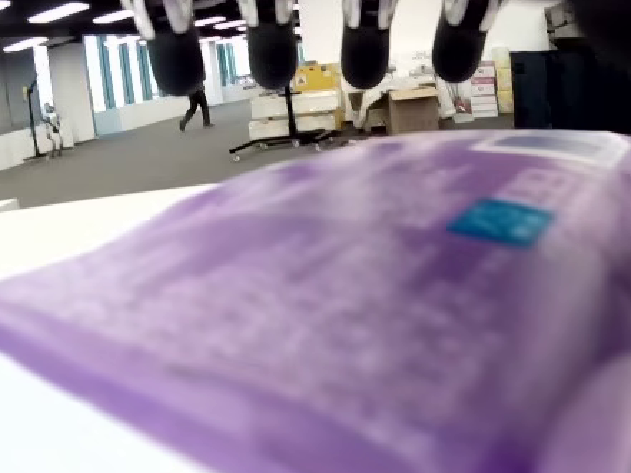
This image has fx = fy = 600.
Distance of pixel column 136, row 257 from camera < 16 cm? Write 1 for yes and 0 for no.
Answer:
1
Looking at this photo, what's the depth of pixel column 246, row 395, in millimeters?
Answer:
Depth: 42 mm.
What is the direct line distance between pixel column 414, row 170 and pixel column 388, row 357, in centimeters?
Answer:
I'd say 4.9 cm.
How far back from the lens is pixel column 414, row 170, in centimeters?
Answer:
8.7 cm, roughly.
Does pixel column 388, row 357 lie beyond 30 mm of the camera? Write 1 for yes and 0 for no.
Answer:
1
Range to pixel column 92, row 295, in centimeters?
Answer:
Roughly 6.1 cm from the viewpoint.
